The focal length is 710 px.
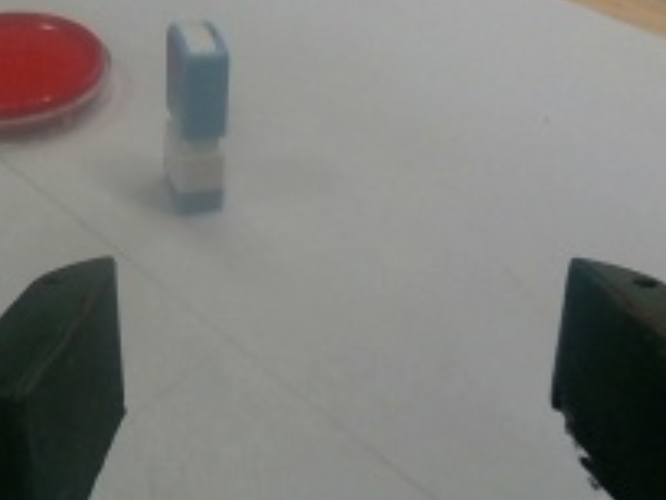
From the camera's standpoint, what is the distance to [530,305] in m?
0.23

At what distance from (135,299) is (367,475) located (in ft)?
0.29

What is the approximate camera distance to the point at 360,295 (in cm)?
22.7

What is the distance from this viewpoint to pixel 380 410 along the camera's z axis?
0.20 m

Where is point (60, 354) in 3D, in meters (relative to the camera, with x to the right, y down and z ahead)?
(-0.029, 0.011, 0.074)

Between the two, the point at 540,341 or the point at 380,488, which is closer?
the point at 380,488

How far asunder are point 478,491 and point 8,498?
14.1 cm

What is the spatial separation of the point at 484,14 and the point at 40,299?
1.105 feet

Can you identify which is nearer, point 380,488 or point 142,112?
point 380,488

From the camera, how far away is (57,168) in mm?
252

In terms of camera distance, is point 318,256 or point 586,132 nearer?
point 318,256

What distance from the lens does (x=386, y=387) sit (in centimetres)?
20.3

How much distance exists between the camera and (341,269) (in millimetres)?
233

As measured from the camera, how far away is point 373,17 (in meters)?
0.36

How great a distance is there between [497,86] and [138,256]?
0.608 feet

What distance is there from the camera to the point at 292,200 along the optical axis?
10.03 inches

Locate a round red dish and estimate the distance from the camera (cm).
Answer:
(4, 70), 27.2 cm

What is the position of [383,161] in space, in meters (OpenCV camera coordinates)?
(0.019, -0.034, 0.278)
